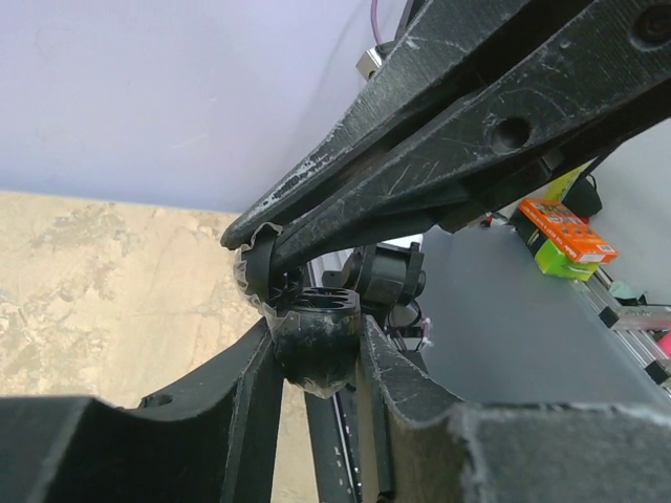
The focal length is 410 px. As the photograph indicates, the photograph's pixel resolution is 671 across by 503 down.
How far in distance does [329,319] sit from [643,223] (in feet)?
8.809

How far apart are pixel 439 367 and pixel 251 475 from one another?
1.611ft

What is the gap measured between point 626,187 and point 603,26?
276.3cm

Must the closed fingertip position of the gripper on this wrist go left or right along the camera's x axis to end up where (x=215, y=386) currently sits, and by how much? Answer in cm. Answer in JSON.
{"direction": "left", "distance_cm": 1.7}

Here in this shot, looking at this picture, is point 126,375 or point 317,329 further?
point 126,375

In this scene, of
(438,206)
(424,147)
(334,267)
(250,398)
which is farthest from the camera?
(334,267)

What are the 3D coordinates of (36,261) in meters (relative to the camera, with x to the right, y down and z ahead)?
(-0.381, 0.008, 0.504)

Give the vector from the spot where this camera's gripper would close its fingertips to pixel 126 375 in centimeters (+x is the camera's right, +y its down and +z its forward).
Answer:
(-21.7, 10.2, 27.4)

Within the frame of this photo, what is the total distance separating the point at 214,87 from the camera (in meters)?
0.598

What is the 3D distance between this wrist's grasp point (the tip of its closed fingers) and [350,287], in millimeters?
324

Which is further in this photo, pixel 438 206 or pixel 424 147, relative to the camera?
pixel 438 206

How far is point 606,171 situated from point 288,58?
2.501 meters

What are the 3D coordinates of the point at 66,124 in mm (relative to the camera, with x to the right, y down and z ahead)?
(-403, -191, 591)

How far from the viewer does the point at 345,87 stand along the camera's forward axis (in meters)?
0.636

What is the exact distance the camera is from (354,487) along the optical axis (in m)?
0.397

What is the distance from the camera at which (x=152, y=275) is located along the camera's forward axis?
537mm

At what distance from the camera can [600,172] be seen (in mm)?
2483

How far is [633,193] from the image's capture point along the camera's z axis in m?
2.282

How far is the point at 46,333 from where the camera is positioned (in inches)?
17.10

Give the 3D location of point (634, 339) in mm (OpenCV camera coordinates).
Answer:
(503, 145, 695)

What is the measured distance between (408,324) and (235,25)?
18.67 inches

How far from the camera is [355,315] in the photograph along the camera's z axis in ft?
0.398

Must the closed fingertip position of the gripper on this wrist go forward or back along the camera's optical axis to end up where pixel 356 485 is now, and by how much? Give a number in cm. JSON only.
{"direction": "forward", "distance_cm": 25.0}

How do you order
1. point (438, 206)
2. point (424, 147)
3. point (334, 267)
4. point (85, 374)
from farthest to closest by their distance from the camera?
point (334, 267) > point (85, 374) > point (438, 206) > point (424, 147)

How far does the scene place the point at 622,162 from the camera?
2350 mm

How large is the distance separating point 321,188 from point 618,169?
283.0 centimetres

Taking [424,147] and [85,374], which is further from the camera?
[85,374]
